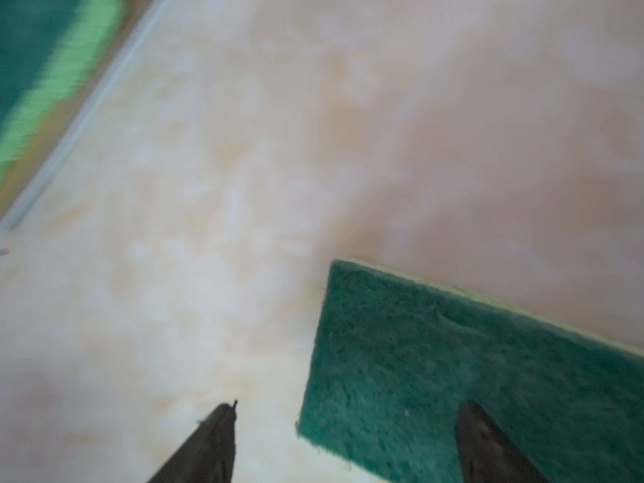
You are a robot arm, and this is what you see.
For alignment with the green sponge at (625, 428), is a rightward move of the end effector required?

yes

